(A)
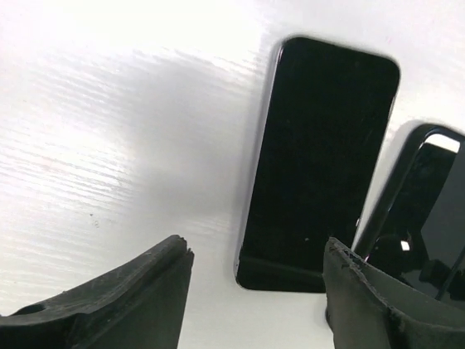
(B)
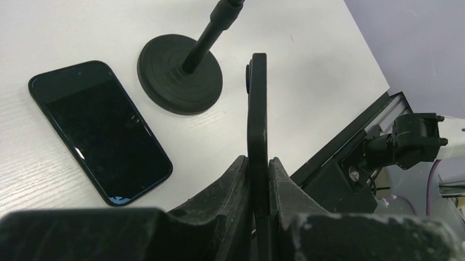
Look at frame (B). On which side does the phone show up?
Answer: left
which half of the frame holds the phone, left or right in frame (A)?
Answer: right
